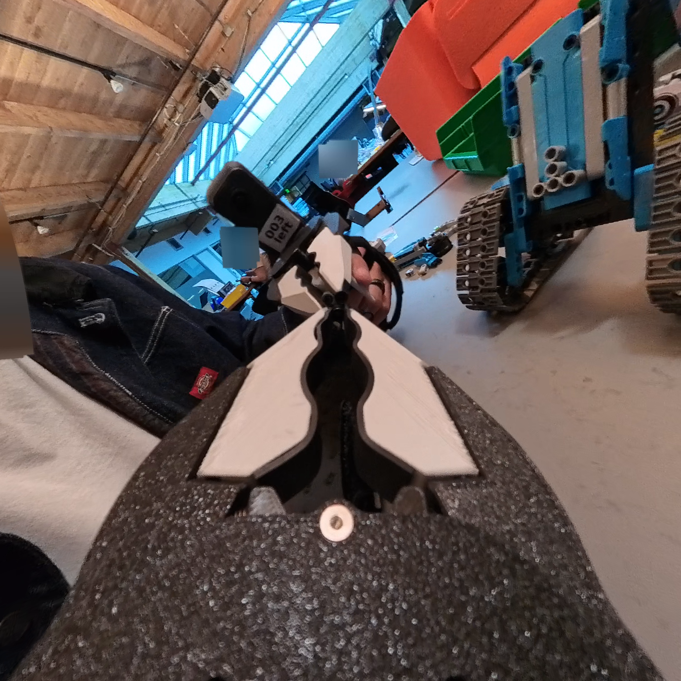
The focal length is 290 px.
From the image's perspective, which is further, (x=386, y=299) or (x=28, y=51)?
(x=28, y=51)

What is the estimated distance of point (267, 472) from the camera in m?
0.064

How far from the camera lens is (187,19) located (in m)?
3.593

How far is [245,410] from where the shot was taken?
0.260 ft

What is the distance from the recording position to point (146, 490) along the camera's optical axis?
6.0 centimetres

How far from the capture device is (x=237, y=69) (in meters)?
4.116

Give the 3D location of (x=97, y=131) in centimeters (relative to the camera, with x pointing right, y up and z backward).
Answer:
(-296.9, 254.9, -348.4)

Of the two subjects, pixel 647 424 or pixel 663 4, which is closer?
pixel 647 424

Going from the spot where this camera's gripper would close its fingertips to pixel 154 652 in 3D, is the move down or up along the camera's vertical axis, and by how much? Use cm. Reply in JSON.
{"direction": "down", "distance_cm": 5.7}

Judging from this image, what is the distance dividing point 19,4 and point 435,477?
434.0 centimetres

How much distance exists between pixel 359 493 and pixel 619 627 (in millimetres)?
154

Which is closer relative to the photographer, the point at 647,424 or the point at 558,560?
the point at 558,560

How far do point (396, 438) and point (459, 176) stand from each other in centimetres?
71.4

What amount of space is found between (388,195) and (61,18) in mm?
3854

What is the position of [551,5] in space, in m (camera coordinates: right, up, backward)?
(0.374, 0.595, -0.508)

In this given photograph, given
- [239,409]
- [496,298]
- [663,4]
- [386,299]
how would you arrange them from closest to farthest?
[239,409]
[496,298]
[386,299]
[663,4]

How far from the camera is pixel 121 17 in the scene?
9.239 feet

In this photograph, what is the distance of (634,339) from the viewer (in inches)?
6.20

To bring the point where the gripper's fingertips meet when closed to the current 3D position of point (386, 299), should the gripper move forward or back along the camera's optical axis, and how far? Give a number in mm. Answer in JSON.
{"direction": "forward", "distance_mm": 131}

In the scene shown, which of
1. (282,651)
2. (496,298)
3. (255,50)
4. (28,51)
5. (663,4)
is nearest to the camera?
(282,651)

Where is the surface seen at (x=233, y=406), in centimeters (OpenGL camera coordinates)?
(-3.0, -1.8, -8.0)

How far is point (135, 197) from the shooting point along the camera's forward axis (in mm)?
4939

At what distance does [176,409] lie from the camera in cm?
29.7

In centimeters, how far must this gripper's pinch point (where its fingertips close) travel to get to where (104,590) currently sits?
12.5

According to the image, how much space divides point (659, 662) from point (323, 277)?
0.197 meters

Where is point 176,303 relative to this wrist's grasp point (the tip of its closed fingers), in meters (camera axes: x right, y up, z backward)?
(-0.234, 0.038, -0.256)

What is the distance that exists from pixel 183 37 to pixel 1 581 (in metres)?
5.731
